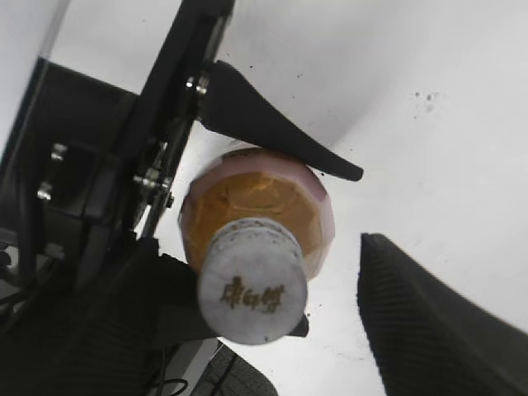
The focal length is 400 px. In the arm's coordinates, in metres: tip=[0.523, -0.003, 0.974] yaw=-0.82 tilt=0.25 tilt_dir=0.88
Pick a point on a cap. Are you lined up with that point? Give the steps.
Cap: at (252, 285)
Spot straight below the gripper: (261, 267)
Error right in the picture ≈ -0.002 m
Error up in the picture ≈ 0.003 m
Picture right, in the arm's axes = (cos(yaw), sin(yaw)) = (cos(-0.82), sin(-0.82)) = (0.682, -0.731)
Picture up, in the arm's axes = (-sin(yaw), cos(yaw)) = (0.731, 0.682)
Move = error right × picture right + error up × picture up = -0.002 × (0.682, -0.731) + 0.003 × (0.731, 0.682) = (0.001, 0.004) m
Goal = tip + move = (0.523, -0.003) + (0.001, 0.004) = (0.524, 0.001) m
Distance to move = √(0.001² + 0.004²) = 0.004 m
Lined up (within 0.02 m)? 0.004 < 0.02, so yes
